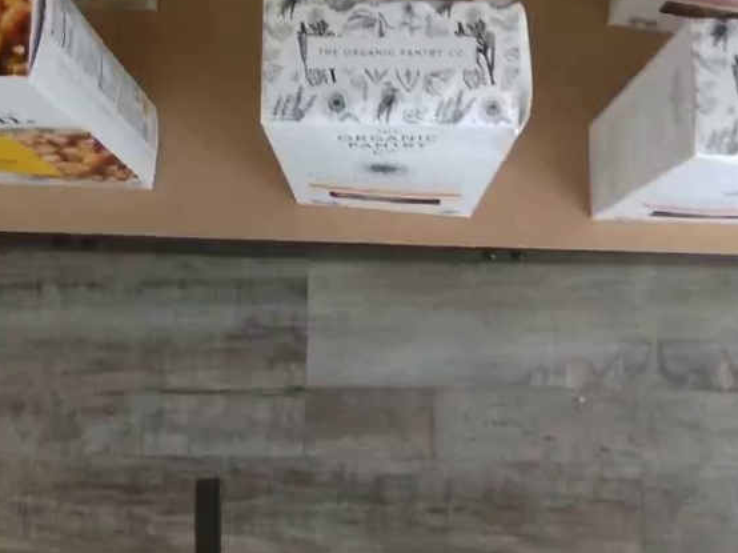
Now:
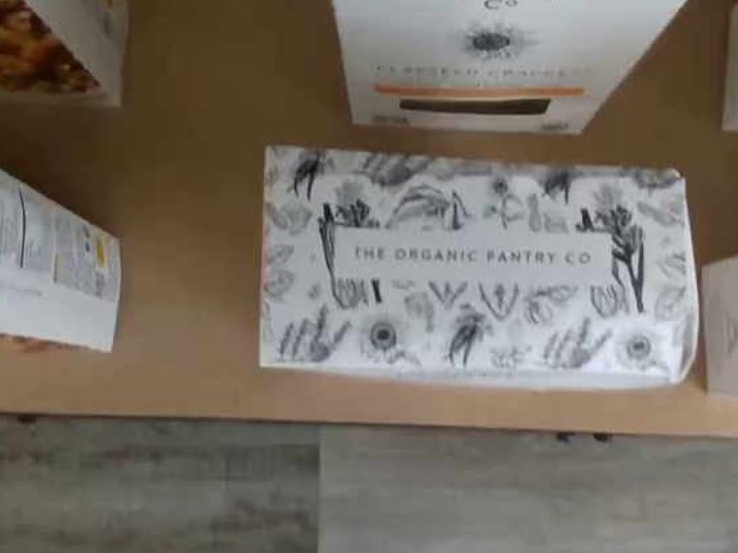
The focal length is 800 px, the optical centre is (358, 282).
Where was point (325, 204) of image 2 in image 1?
[301, 22]
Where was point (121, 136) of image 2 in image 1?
[157, 30]
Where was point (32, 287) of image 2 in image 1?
[105, 106]
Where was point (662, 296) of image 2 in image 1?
[505, 74]
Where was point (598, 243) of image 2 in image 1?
[468, 42]
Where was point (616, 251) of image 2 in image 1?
[478, 47]
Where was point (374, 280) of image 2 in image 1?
[331, 68]
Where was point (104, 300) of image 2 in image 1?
[148, 144]
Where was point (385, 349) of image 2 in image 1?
[338, 111]
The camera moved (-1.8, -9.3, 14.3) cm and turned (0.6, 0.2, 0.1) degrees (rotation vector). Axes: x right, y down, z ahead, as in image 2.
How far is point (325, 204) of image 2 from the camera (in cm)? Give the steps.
Same point in image 1: (301, 22)
Lens distortion: small
With the camera's turn undone = (301, 22) rotated by (-0.6, -0.2, -0.1) degrees = (298, 31)
Shift in y = 31 - 204 = -173 px
Pixels from centre = 31 - 282 = -251 px
Depth = (focal length * move down - pixels from centre * move ahead) / shift = (800 * (-9.3) - (-251) * 14.3) / (-173) = (-7440 - (-3589.3)) / (-173) = -3850.7 / (-173) = 22.3 cm
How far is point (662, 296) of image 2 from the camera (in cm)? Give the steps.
Same point in image 1: (505, 74)
Lens distortion: small
With the camera's turn undone = (505, 74) rotated by (-0.6, -0.2, -0.1) degrees = (501, 83)
Shift in y = 83 - 296 = -213 px
Pixels from centre = 83 - 282 = -199 px
Depth = (focal length * move down - pixels from centre * move ahead) / shift = (800 * (-9.3) - (-199) * 14.3) / (-213) = (-7440 - (-2845.7)) / (-213) = -4594.3 / (-213) = 21.6 cm
